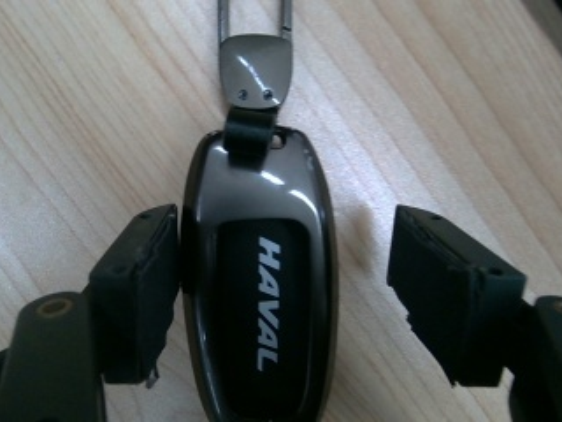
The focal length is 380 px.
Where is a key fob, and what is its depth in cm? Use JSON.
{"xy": [259, 273], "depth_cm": 9.8}
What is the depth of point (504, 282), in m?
0.063
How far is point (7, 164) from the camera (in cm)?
11.3
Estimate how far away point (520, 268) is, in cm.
11.7
